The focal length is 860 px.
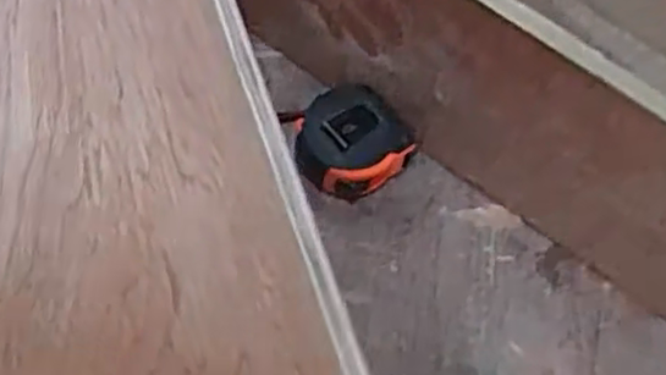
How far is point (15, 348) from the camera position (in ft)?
1.086

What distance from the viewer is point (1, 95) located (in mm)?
382

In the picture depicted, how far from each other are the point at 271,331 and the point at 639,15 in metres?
0.380

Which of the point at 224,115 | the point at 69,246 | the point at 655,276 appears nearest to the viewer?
the point at 69,246

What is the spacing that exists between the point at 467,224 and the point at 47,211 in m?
0.297

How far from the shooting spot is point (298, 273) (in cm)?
37.6

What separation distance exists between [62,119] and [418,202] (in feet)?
0.867

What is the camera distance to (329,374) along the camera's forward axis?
35.9 cm

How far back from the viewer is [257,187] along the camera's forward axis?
38.8 cm

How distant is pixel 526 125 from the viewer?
0.499 metres

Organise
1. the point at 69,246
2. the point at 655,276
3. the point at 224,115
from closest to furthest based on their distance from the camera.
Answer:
the point at 69,246 → the point at 224,115 → the point at 655,276

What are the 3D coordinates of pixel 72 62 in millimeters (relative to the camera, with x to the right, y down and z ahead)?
(-122, -58, 402)

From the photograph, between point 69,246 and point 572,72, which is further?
point 572,72

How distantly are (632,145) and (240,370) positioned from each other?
0.238 m

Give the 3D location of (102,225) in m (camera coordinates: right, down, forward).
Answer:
(-0.099, 0.016, 0.366)

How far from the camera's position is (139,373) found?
33.9 cm

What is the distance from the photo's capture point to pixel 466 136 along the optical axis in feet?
1.788

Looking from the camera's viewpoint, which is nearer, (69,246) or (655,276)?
(69,246)

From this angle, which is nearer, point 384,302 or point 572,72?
point 572,72

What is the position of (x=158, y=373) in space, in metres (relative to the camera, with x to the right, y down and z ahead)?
(-0.070, 0.075, 0.342)

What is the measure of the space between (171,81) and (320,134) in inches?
5.92

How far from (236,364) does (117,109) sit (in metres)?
0.129

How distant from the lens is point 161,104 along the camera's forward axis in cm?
40.1
